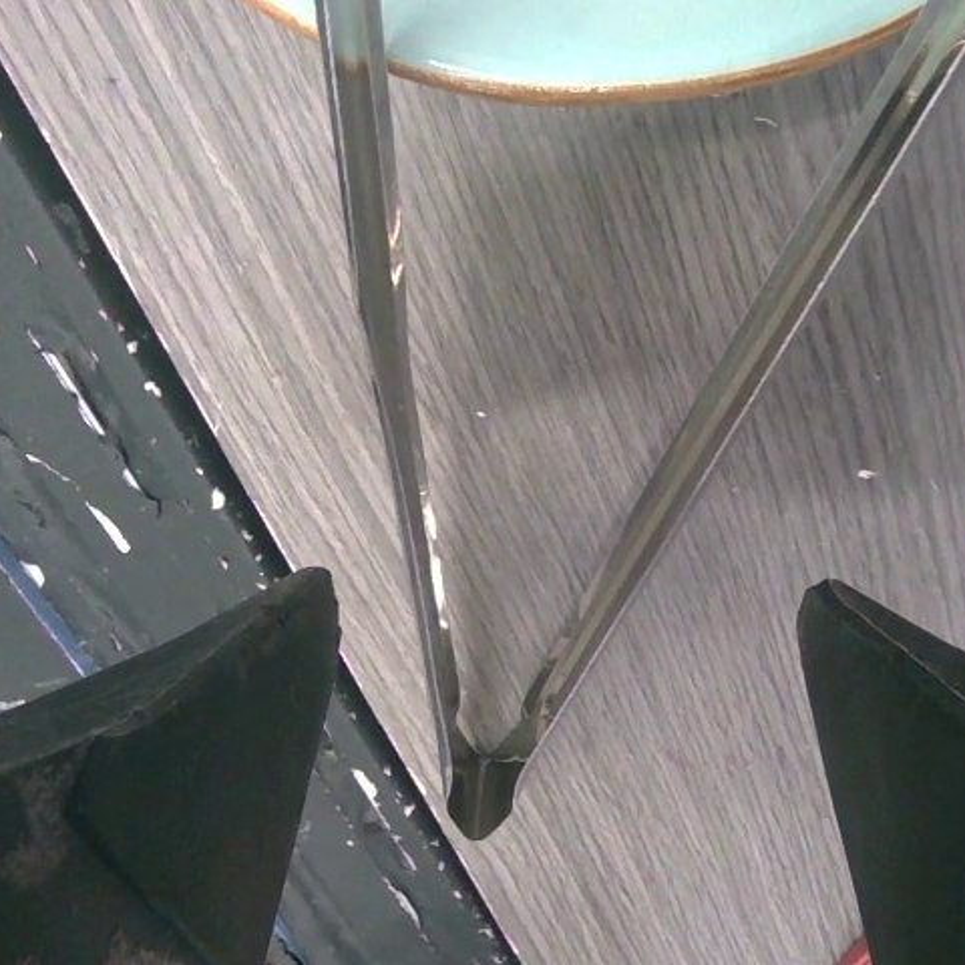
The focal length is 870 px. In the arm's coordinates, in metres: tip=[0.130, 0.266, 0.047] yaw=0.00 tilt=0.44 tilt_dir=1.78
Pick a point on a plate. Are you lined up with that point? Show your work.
Plate: pixel (541, 51)
Going straight down, the gripper lands at: (585, 501)
Error right in the image ≈ -0.004 m
Error up in the image ≈ 0.085 m
Image right, in the arm's axes = (cos(yaw), sin(yaw)) = (cos(0.00), sin(0.00)) = (1.000, 0.000)
Image up, in the arm's axes = (-sin(yaw), cos(yaw)) = (0.000, 1.000)
Move = error right × image right + error up × image up = -0.004 × (1.000, 0.000) + 0.085 × (0.000, 1.000) = (-0.004, 0.085) m
New position = tip + move = (0.130, 0.266) + (-0.004, 0.085) = (0.126, 0.351) m
Length of the move = √((-0.004)² + 0.085²) = 0.085 m
Lined up (within 0.02 m)? 0.085 ≥ 0.02, so no
